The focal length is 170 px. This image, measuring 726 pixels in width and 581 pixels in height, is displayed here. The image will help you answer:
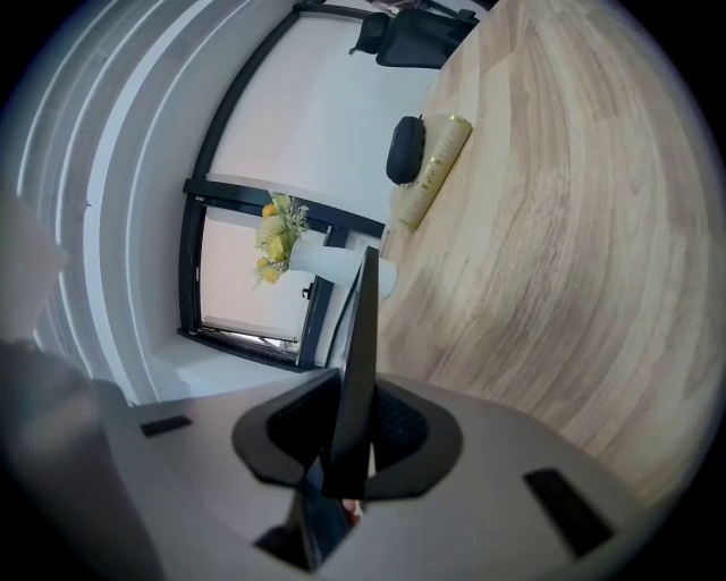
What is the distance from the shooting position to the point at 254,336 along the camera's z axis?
1075 mm

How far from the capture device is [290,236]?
34.2cm

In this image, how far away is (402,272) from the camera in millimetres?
355

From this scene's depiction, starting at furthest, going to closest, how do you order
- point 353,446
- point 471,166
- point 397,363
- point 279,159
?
1. point 279,159
2. point 397,363
3. point 471,166
4. point 353,446

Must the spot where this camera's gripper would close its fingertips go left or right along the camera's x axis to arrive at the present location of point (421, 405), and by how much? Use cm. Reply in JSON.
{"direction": "right", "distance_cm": 3.6}

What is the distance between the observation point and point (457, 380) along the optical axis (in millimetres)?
153

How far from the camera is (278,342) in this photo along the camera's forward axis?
1.121m

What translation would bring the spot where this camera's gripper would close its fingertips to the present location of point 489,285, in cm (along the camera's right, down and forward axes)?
(14.0, -5.8, 4.0)

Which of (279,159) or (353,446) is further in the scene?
(279,159)

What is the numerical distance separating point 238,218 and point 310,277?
1.805ft

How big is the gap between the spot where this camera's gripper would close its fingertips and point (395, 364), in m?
0.212

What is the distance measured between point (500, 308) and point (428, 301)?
118mm

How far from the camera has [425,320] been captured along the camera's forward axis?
23.8 centimetres

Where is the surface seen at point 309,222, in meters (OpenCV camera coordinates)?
(-0.228, -0.327, 0.789)

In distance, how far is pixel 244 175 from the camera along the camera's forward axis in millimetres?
717

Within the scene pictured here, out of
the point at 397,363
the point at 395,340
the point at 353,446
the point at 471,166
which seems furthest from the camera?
the point at 395,340

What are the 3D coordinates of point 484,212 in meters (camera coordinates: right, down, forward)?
(0.151, -0.091, 0.164)

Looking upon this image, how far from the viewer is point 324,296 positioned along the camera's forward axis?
2.997 feet

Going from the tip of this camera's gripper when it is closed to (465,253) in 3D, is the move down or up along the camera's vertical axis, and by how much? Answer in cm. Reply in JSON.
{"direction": "up", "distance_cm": 9.8}

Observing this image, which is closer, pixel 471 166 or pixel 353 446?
pixel 353 446

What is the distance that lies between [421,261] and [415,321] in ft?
0.347

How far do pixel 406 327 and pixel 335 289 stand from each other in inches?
26.54

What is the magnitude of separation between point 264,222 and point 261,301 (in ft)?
2.732

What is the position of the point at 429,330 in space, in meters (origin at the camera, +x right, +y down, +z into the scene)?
(0.101, 0.056, 0.224)

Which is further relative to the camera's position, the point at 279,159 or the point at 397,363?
the point at 279,159

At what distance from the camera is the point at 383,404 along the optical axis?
0.081 m

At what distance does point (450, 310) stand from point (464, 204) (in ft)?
0.484
